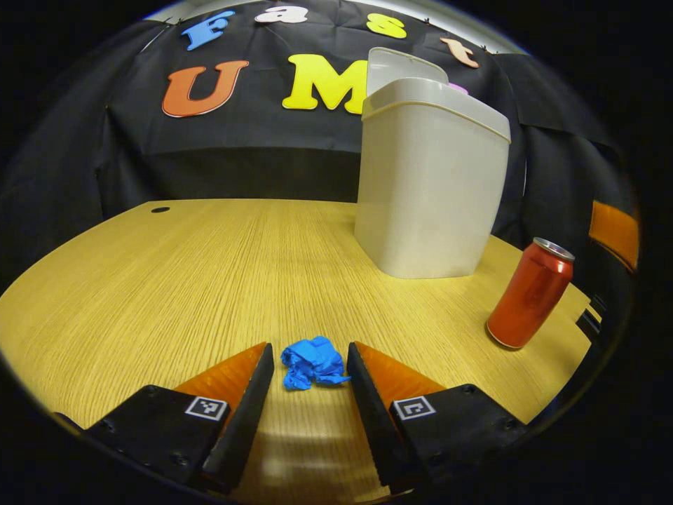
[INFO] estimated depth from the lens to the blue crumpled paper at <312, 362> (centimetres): 12.2
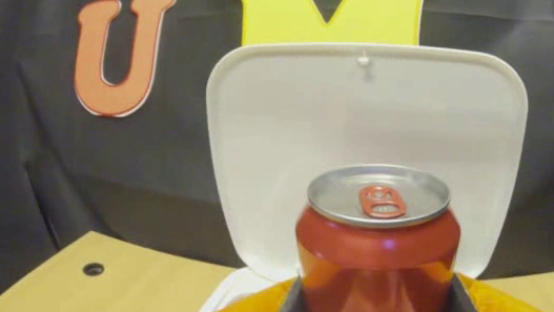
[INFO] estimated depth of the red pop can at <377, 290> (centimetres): 9.8
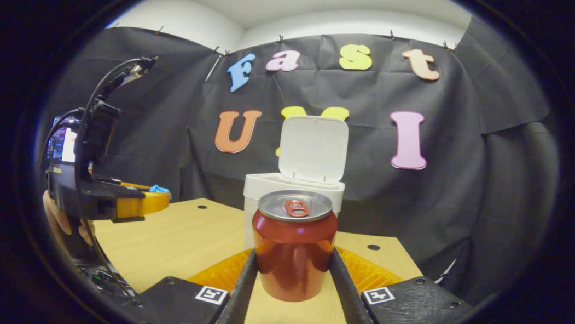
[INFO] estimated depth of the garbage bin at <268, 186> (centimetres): 32.2
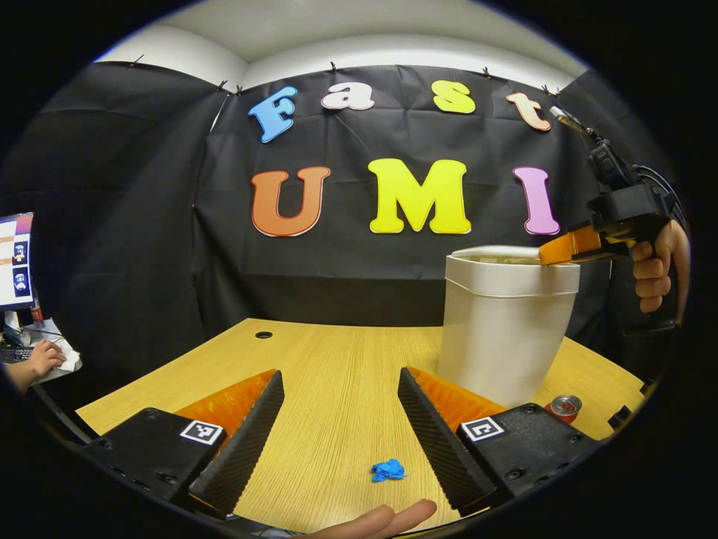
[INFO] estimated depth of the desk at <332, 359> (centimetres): 50.7
